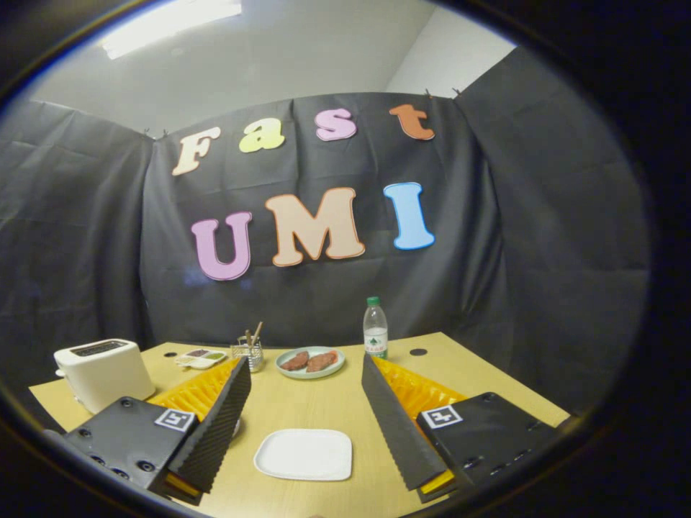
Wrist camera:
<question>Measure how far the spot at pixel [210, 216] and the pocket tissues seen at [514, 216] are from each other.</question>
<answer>not in view</answer>
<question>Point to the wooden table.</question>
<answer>[479, 374]</answer>
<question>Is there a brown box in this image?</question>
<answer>no</answer>
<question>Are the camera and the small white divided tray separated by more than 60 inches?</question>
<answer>no</answer>
